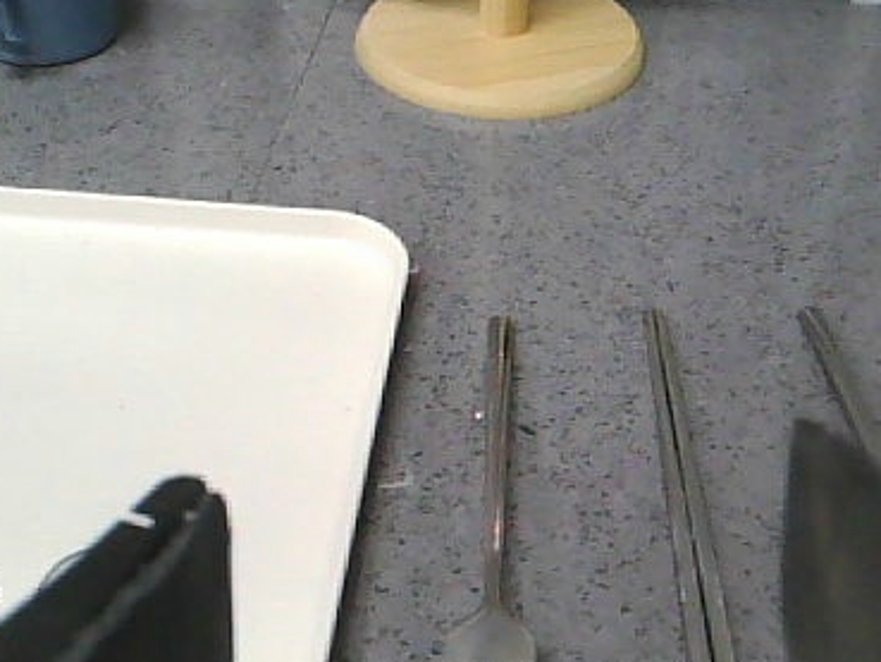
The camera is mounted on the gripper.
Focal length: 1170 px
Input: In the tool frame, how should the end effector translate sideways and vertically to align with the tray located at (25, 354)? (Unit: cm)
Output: 16.7 cm left; 11.3 cm down
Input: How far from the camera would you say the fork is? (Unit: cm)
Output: ~32.4 cm
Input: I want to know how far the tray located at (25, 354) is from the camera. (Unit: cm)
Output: ~40.9 cm
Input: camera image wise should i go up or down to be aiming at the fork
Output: Down
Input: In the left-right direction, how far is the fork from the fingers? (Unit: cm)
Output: 0.5 cm left
